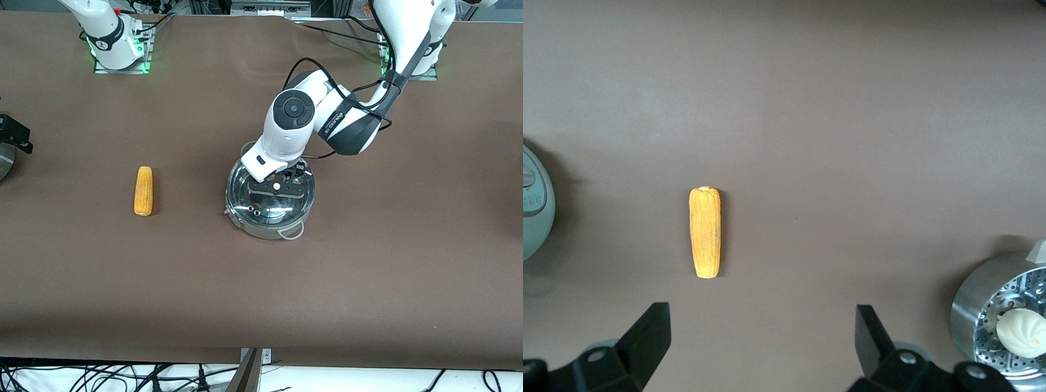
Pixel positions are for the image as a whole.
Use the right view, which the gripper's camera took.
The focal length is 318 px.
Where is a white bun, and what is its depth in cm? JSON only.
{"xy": [1023, 330], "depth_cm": 51.0}
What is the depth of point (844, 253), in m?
0.56
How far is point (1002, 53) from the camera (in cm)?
51.1
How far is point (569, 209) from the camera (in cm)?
56.6
